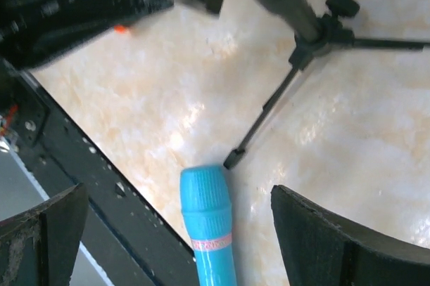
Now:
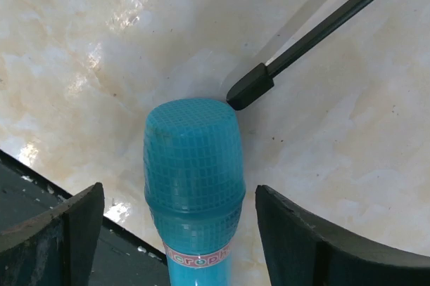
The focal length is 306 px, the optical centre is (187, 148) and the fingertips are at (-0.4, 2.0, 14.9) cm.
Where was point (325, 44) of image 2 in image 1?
[271, 134]
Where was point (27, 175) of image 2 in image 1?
[147, 205]
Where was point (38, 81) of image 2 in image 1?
[155, 160]
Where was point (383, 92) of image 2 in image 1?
[314, 157]
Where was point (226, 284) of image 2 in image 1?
[231, 271]
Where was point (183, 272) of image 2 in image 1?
[203, 255]
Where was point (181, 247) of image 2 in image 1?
[196, 235]
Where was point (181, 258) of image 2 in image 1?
[198, 244]
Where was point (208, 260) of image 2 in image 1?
[213, 245]
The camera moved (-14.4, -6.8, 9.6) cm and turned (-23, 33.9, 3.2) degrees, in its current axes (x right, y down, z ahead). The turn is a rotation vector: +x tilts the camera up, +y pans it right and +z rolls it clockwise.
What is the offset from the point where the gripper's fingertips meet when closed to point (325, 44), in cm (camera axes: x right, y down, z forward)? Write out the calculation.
Same point in image 1: (271, 134)
Lens distortion: small
Corrected for the turn = (271, 134) rotated by (23, -33.9, -3.2) degrees = (75, -4)
Parallax in x = 75 - 325 = -250 px
Pixels from centre = 75 - 187 = -112 px
Depth = (focal length * move right - pixels from centre * move ahead) / parallax = (306 * (-14.4) - (-112) * 9.6) / (-250) = (-4406.4 - (-1075.2)) / (-250) = -3331.2 / (-250) = 13.3 cm
Right of the camera = (x - centre x) * depth / focal length = (325 - 187) * 13.3 / 306 = 6.0 cm
Down from the camera = (y - centre y) * depth / focal length = (44 - 148) * 13.3 / 306 = -4.5 cm
Offset = (right, down, depth) - fingertips = (6.0, -4.5, 13.3) - (-0.4, 2.0, 14.9) = (6.4, -6.5, -1.6) cm
Between the fingers? no
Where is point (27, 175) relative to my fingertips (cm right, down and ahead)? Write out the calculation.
Same point in image 1: (147, 205)
Lens distortion: small
Corrected for the turn = (147, 205) rotated by (23, -33.9, -3.2) degrees = (-85, 84)
Parallax in x = -85 - 27 = -112 px
Pixels from centre = -85 - 187 = -272 px
Depth = (focal length * move right - pixels from centre * move ahead) / parallax = (306 * (-14.4) - (-272) * 9.6) / (-112) = (-4406.4 - (-2611.2)) / (-112) = -1795.2 / (-112) = 16.0 cm
Right of the camera = (x - centre x) * depth / focal length = (27 - 187) * 16.0 / 306 = -8.4 cm
Down from the camera = (y - centre y) * depth / focal length = (175 - 148) * 16.0 / 306 = 1.4 cm
Offset = (right, down, depth) - fingertips = (-8.4, 1.4, 16.0) - (-0.4, 2.0, 14.9) = (-8.0, -0.6, 1.1) cm
Between the fingers? no
